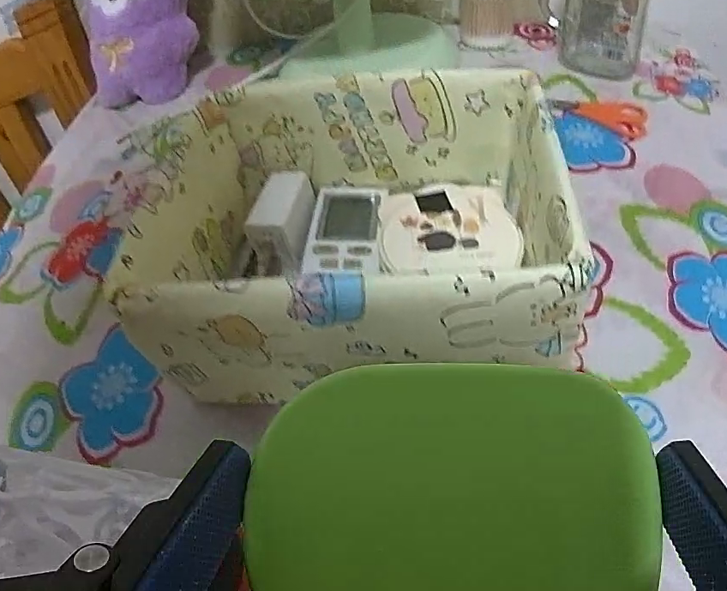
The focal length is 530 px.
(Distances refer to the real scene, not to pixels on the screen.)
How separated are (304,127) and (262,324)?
0.494ft

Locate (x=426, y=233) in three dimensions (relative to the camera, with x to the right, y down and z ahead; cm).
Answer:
(3.1, -3.1, 26.3)

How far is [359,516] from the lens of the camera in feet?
0.33

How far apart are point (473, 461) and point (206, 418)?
0.663 feet

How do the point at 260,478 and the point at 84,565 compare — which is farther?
the point at 260,478

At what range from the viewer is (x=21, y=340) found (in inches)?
13.04

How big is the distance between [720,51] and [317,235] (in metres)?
0.58

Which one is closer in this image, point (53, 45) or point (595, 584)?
point (595, 584)

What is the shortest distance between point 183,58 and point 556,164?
0.43m

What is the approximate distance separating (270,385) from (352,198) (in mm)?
130

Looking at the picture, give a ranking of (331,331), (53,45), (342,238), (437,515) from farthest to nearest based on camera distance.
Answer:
1. (53,45)
2. (342,238)
3. (331,331)
4. (437,515)

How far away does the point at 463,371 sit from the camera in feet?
0.37

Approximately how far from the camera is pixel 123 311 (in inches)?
7.73

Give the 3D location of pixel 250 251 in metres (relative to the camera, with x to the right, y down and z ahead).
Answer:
(-0.073, -0.028, 0.333)

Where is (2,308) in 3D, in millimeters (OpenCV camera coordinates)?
(-297, 9, 356)

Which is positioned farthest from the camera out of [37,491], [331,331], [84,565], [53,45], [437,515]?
[53,45]

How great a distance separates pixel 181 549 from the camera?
0.273ft

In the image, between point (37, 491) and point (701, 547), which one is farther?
point (37, 491)

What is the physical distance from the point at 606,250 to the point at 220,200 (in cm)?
23.5

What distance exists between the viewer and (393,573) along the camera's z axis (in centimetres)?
9.5

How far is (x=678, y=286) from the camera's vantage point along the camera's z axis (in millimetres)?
273

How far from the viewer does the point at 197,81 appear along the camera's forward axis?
52.1 cm

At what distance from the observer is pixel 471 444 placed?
0.10 m
